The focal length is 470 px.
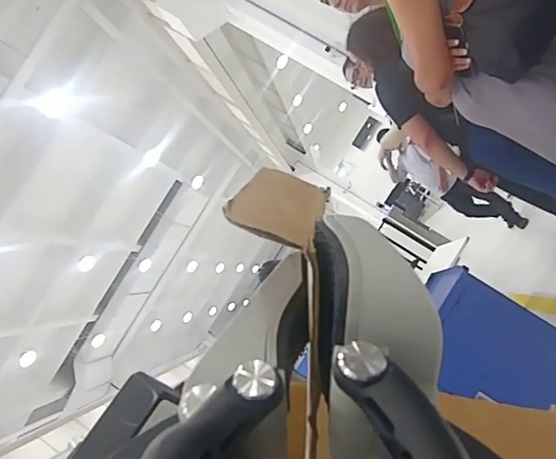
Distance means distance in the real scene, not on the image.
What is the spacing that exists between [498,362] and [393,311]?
131.0cm

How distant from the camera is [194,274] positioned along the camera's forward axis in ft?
22.765

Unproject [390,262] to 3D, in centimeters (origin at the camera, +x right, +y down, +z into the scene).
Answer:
(2.8, 0.7, 10.5)

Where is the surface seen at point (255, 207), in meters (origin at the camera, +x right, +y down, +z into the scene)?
(-0.003, -0.006, 0.120)

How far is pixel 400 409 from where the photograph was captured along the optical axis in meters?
0.076

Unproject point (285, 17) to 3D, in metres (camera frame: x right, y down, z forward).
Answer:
(0.125, -1.709, 3.755)

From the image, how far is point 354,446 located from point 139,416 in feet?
0.587

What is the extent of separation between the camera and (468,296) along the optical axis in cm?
126.9

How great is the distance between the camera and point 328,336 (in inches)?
4.17

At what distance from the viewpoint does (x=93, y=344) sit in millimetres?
5985

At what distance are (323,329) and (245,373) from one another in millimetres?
27

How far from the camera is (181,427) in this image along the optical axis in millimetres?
80

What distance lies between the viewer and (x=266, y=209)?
0.120 m

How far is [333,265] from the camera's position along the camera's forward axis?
0.108 metres

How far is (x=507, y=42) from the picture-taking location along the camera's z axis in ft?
3.678
